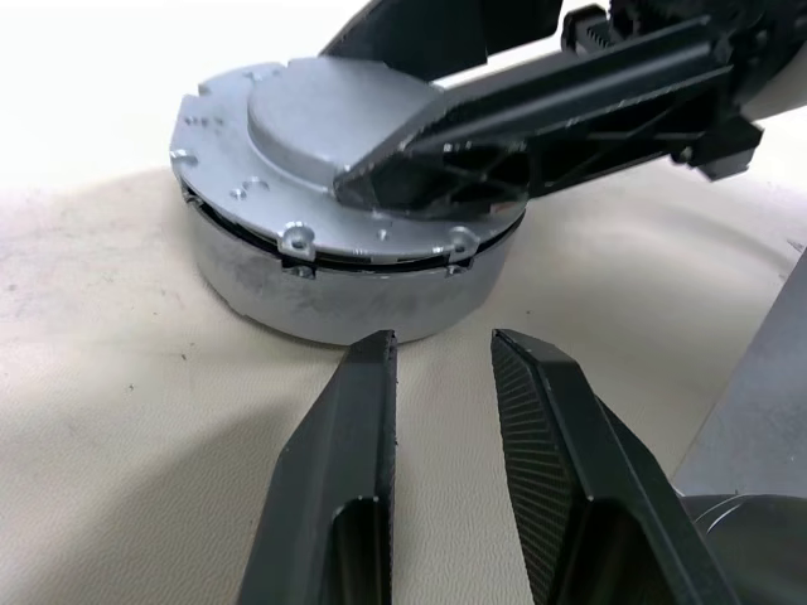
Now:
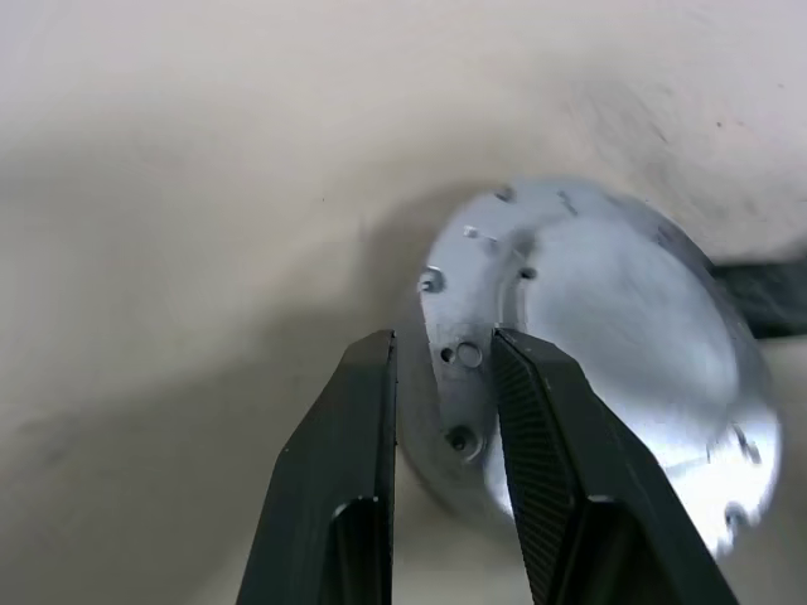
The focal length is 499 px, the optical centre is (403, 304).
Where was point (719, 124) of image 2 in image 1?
hidden
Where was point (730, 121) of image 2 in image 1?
hidden
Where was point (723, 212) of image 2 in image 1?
hidden
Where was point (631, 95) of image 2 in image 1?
hidden
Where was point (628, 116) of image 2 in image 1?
hidden
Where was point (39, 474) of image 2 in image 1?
out of view
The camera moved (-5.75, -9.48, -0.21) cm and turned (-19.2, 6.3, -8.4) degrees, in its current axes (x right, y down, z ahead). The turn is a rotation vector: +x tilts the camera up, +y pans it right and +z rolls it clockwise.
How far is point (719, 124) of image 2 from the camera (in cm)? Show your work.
Same point in image 1: hidden, so can't triangulate
Depth by eye: about 23.5 cm
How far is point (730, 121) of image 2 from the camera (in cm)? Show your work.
Same point in image 1: hidden, so can't triangulate
Depth by eye: about 24.0 cm
